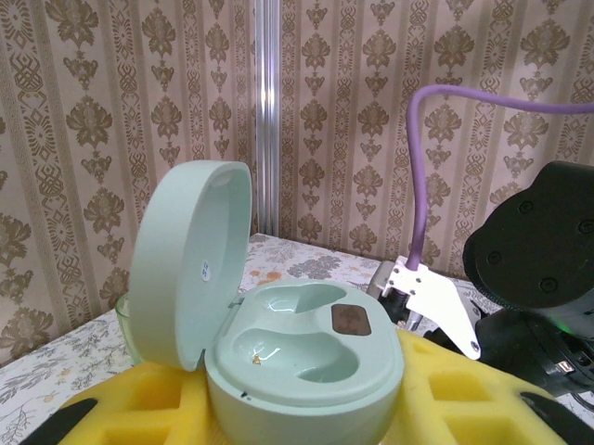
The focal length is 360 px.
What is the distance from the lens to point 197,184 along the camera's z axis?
0.201ft

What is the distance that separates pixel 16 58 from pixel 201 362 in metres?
0.54

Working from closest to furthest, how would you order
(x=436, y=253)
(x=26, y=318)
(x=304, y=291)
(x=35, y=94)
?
(x=304, y=291) → (x=35, y=94) → (x=26, y=318) → (x=436, y=253)

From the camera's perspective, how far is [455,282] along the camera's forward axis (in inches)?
27.69

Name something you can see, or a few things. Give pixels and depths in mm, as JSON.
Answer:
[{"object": "mint-green charging case", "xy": [306, 357], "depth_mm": 71}]

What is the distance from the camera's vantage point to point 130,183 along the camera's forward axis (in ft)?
1.96

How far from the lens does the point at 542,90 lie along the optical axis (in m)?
0.61

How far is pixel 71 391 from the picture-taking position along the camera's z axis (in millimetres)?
423

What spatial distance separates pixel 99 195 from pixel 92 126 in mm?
103

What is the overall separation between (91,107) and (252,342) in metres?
0.57

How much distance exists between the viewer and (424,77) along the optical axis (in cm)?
69.5

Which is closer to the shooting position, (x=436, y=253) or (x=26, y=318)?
(x=26, y=318)

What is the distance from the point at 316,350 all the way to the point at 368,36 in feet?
2.55

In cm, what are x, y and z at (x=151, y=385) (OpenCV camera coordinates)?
(-2.8, 3.1, 6.8)

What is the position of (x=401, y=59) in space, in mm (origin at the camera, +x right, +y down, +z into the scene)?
(199, -321, 706)

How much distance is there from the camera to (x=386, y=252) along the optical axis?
834 mm

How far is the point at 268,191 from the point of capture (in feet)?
3.02

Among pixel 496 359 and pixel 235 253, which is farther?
pixel 496 359
